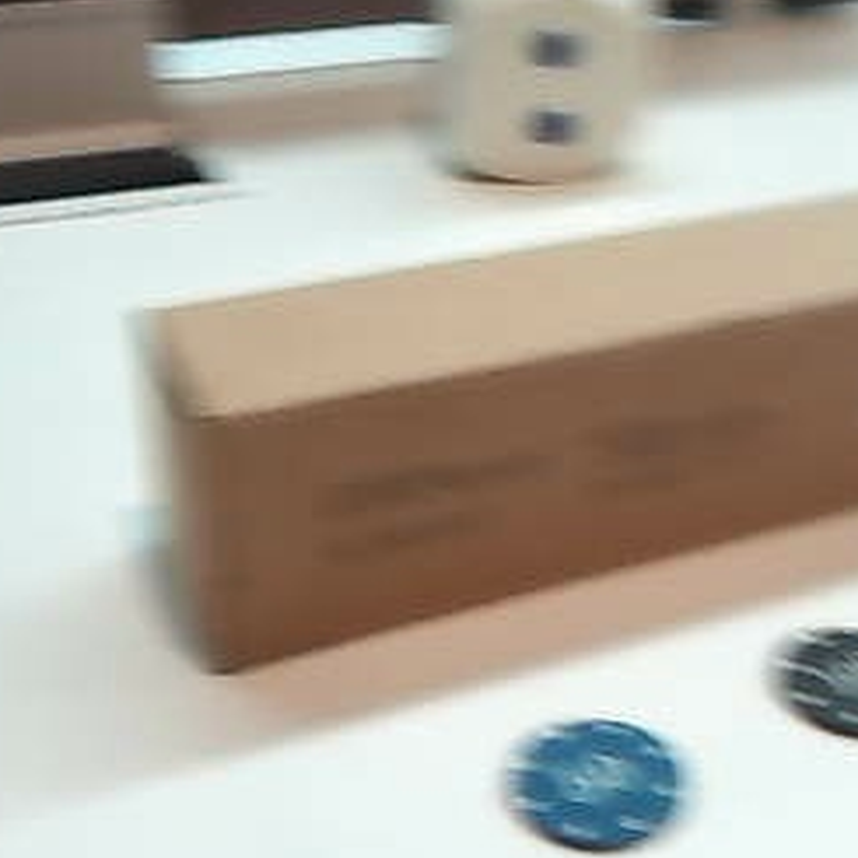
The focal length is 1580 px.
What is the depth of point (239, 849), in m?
0.321
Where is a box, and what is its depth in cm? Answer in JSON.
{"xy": [443, 436], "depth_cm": 36.5}
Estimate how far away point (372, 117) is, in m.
0.719
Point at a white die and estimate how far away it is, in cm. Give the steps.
Location: (544, 64)
Opposite edges: (439, 61), (646, 61)
Size in pixels = 646 - 439 = 207 px
True size ~ 8.2 cm
Distance = focal length * true size / size in pixels = 1580 * 8.2 / 207 = 62.6 cm
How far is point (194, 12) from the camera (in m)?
0.732
